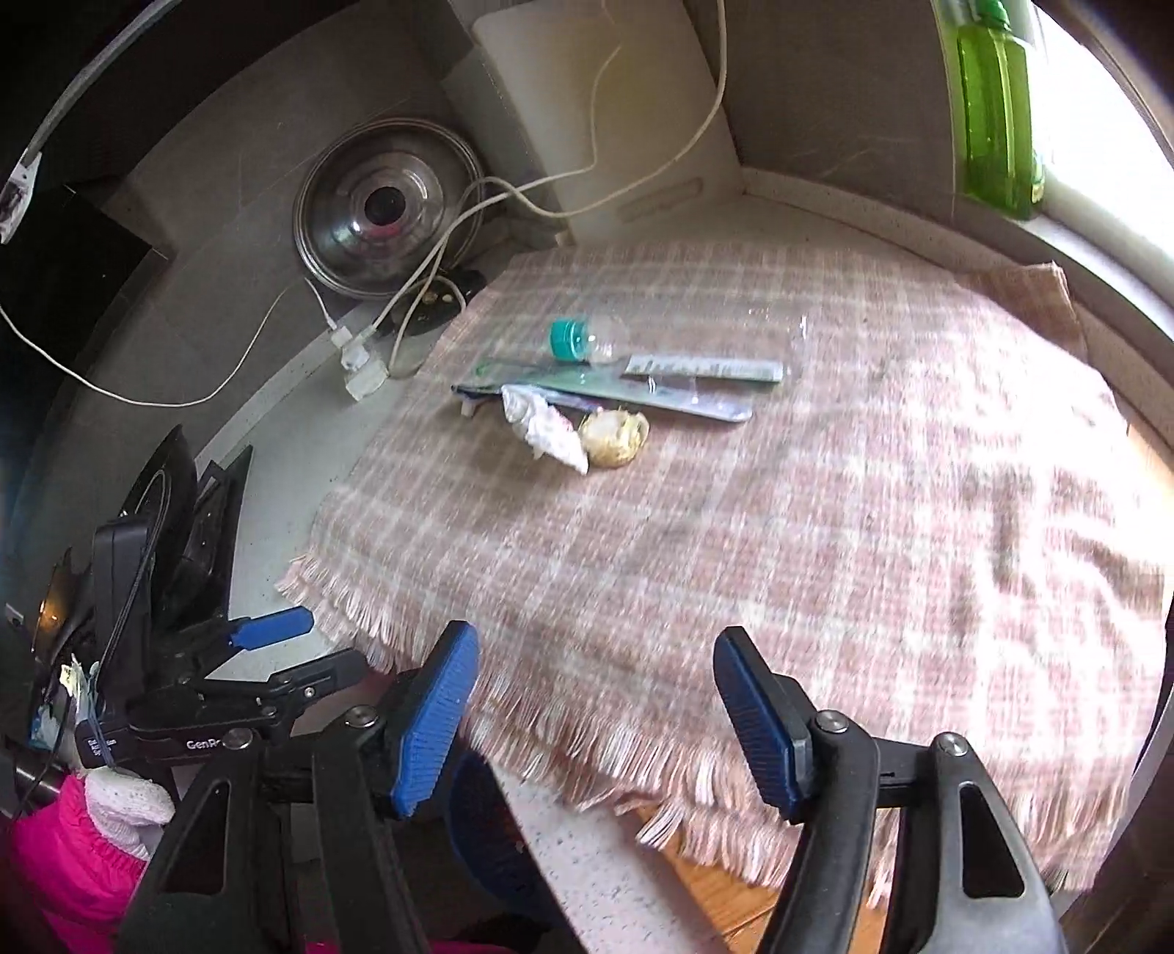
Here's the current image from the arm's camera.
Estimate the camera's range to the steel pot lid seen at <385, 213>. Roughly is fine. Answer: Close to 51 centimeters.
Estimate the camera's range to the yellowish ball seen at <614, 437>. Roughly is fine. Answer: Close to 28 centimeters.
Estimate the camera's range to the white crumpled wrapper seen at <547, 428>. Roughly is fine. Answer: Close to 27 centimeters.
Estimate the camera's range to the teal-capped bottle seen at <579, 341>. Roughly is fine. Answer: Close to 33 centimeters.
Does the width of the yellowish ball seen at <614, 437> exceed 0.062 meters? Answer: no
